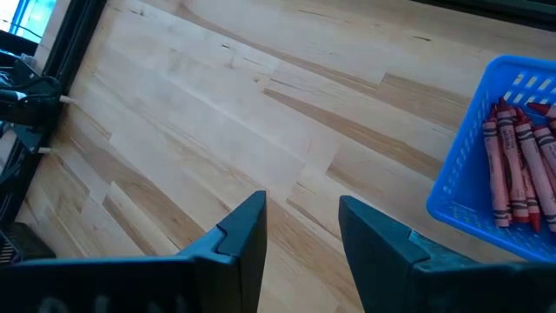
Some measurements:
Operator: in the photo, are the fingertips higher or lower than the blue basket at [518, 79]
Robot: lower
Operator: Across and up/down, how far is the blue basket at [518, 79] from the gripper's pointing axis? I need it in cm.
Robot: 14.6 cm right, 3.8 cm up
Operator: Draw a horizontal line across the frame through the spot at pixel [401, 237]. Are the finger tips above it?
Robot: yes
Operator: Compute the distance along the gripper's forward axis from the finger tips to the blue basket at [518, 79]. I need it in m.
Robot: 0.098 m
